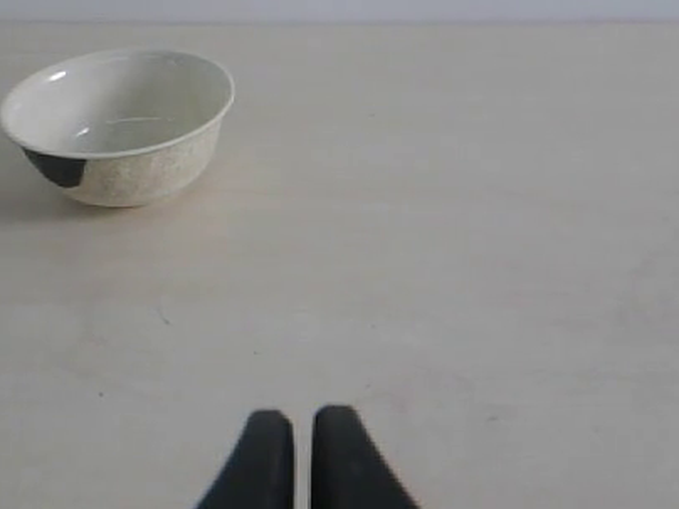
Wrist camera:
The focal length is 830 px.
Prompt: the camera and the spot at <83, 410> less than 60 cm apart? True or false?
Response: true

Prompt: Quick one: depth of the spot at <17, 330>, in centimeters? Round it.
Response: 38 cm

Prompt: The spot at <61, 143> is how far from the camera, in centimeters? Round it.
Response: 47 cm

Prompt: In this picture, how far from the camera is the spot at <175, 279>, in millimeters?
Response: 410 mm

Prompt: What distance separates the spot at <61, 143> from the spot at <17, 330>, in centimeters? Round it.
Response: 13 cm

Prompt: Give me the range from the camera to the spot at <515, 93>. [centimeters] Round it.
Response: 56 cm

